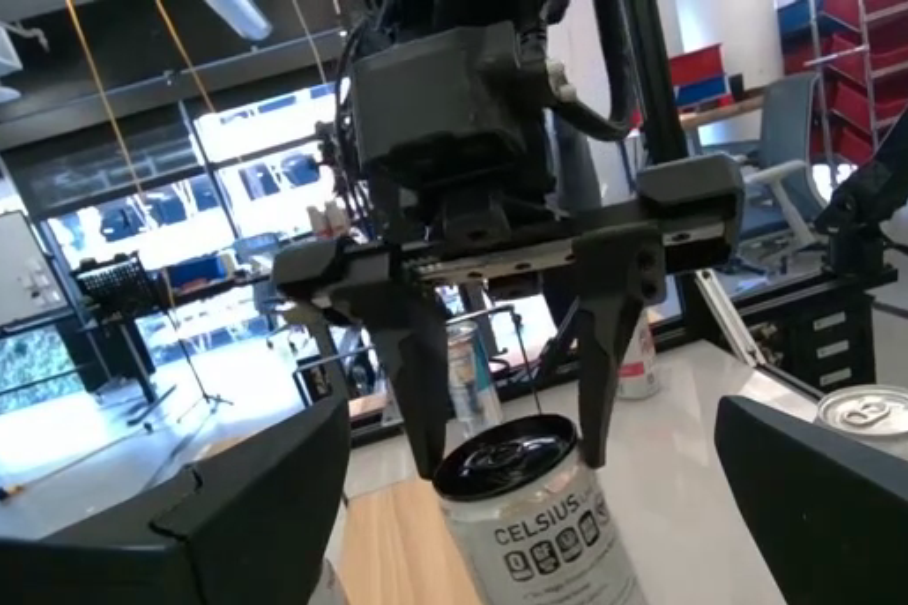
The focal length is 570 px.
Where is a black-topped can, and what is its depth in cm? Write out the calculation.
Position in the image: (531, 526)
Opposite edges: (470, 573), (611, 516)
Span in pixels = sqrt((611 - 470)^2 + (573 - 516)^2) = 152 px
Actual span: about 5.3 cm
Distance from the camera = focal length * actual span / span in pixels = 570 * 5.3 / 152 = 19.9 cm
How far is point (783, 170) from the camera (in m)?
2.289
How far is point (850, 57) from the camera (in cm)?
329.7
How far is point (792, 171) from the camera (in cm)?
230.9
